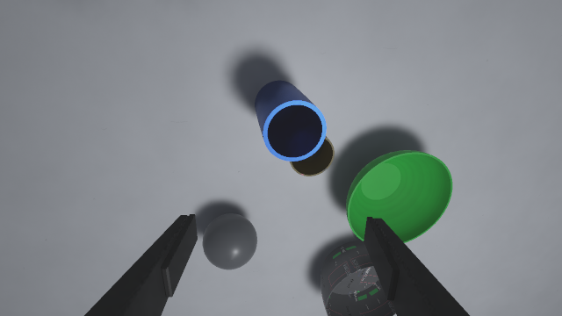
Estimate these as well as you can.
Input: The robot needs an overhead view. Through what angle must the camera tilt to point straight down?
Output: 27°
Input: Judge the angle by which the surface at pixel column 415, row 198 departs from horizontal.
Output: 48°
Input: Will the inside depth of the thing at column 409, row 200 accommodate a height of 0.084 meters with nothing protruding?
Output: no
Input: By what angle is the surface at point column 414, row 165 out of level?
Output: 46°
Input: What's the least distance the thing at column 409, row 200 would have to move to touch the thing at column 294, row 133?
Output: 0.073 meters
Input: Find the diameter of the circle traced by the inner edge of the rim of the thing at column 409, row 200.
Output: 0.111 meters
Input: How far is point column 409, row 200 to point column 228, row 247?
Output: 0.214 meters
